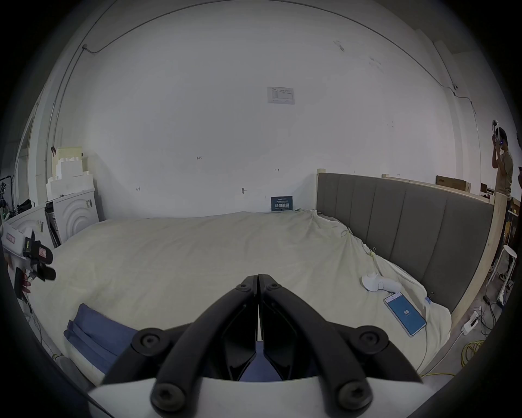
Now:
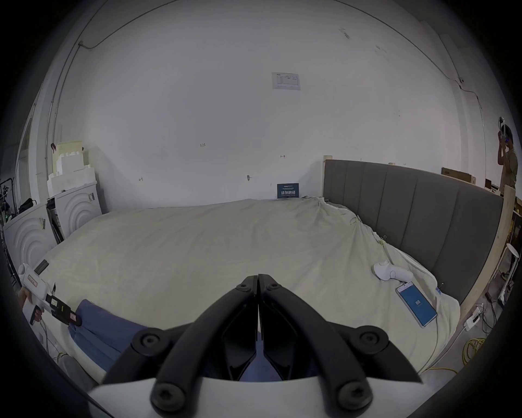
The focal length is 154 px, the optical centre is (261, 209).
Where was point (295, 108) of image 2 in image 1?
[289, 122]
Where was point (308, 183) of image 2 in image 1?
[301, 196]
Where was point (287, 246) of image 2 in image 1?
[278, 258]
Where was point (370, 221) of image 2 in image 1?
[361, 234]
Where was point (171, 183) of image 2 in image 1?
[167, 194]
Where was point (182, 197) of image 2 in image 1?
[178, 208]
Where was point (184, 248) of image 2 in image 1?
[179, 259]
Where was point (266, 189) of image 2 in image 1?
[260, 202]
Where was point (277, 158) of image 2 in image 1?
[271, 171]
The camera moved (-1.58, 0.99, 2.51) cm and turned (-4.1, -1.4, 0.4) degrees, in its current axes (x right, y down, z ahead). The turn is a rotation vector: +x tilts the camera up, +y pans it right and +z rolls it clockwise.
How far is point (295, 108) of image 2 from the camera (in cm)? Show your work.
Same point in image 1: (289, 122)
Lens distortion: too large to triangulate
Depth ≈ 101.6 cm
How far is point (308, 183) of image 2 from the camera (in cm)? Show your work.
Same point in image 1: (301, 196)
Lens distortion: small
Without the rotation = (301, 196) rotated by (4.1, 1.4, -0.4) degrees = (305, 184)
Disparity in x = 305 - 308 = -3 px, too small to triangulate
Depth ≈ 120.8 cm
